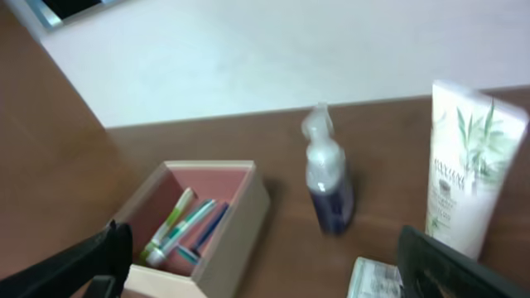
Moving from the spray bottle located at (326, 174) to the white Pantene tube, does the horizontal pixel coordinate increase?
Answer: yes
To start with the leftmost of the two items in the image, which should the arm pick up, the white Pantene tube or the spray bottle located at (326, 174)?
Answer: the spray bottle
